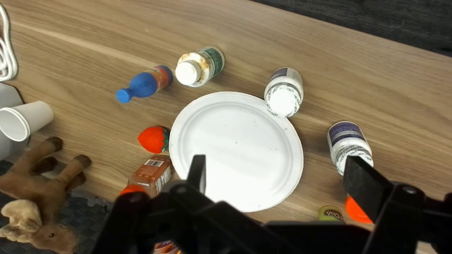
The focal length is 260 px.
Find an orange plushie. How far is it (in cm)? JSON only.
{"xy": [154, 139], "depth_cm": 41.7}
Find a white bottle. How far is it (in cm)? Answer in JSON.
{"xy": [284, 92], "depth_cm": 28.6}
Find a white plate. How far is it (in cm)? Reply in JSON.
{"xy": [236, 151], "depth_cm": 43.0}
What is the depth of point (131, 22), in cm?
38.5
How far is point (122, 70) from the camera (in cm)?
42.4
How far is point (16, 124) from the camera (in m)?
0.456
